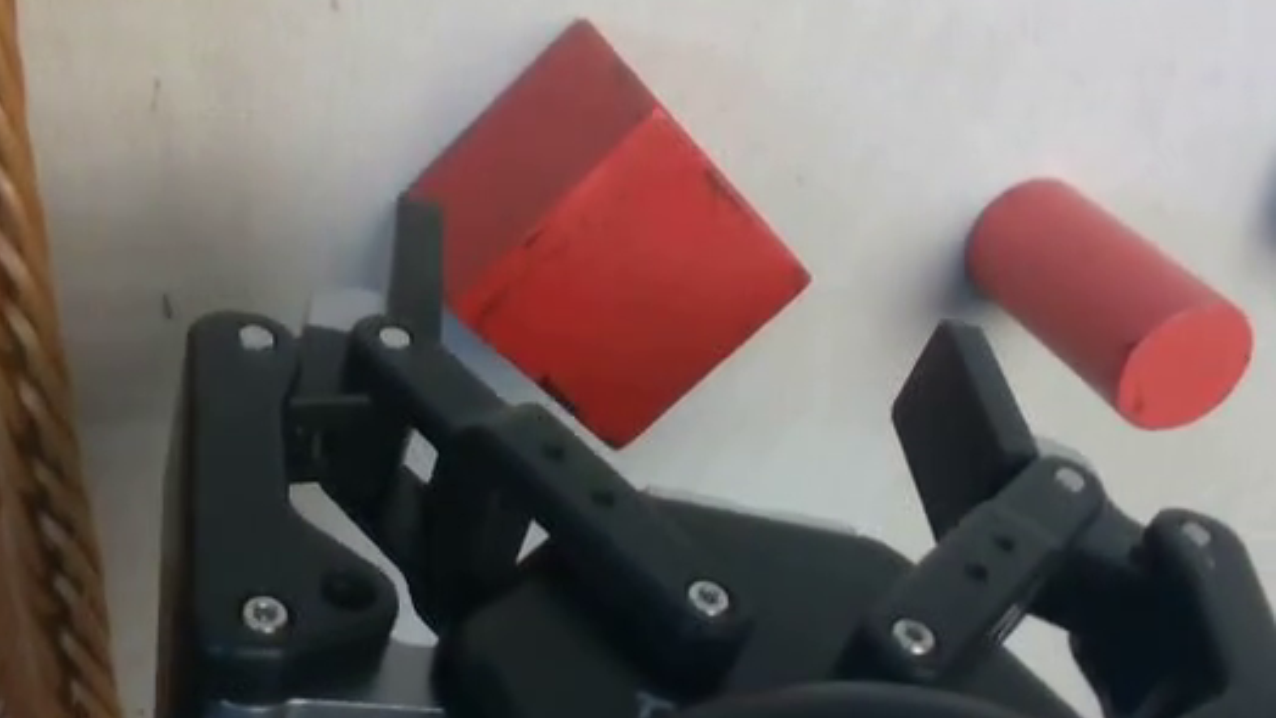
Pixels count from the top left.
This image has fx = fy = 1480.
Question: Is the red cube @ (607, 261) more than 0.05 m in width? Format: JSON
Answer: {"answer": true}

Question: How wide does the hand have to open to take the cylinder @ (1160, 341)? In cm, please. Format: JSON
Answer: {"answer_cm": 2.8}

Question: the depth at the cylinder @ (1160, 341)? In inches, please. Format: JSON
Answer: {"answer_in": 11.1}

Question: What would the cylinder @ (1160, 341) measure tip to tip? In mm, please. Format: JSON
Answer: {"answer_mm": 64}

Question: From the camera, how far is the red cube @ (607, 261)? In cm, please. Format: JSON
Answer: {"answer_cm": 25.7}

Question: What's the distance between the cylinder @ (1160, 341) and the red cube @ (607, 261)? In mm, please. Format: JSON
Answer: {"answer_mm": 110}

